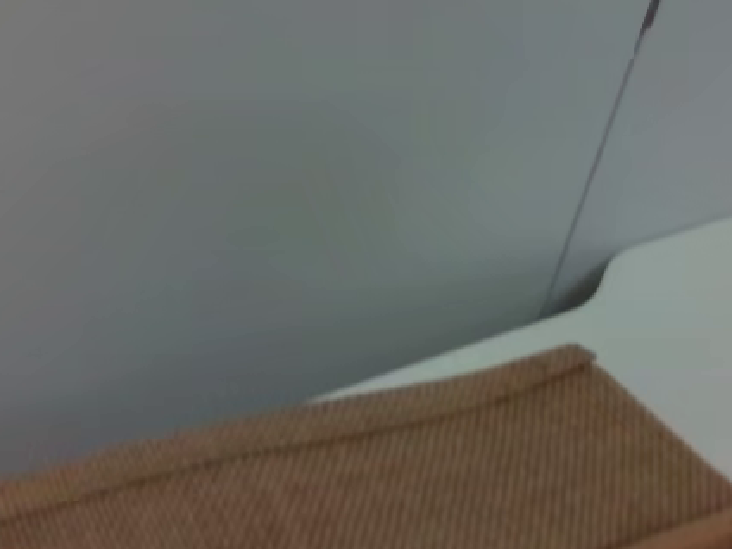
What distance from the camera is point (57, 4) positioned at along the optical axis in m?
0.257

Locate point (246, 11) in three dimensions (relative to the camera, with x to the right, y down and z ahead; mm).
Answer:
(-33, -73, 290)

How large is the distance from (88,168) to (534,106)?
0.175m

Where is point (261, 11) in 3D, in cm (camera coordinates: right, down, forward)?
(-2.9, -7.4, 29.4)

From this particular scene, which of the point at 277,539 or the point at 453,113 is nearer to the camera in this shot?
the point at 277,539

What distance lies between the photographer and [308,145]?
1.092 feet

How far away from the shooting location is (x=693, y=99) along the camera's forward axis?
449 mm

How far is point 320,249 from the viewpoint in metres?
0.364

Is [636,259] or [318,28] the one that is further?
[636,259]

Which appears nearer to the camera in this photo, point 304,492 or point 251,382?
point 304,492

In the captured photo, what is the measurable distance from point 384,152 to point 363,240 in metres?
0.036

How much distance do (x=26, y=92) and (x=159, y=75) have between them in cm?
3.8

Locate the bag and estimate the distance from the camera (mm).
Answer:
[320,529], 295 mm

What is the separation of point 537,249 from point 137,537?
0.228 meters

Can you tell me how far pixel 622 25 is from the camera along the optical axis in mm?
394

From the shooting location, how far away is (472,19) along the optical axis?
34.5 centimetres

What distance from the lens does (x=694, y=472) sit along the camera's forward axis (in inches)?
13.44

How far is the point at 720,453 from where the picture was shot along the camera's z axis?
38.2cm
